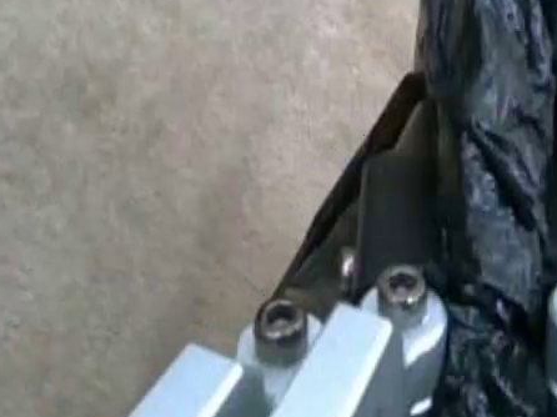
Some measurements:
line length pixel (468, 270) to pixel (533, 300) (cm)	1.0
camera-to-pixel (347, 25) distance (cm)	53.6
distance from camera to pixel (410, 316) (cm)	8.7
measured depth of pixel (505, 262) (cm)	8.9
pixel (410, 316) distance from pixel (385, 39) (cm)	48.7
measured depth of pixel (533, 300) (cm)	8.8
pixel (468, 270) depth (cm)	9.0
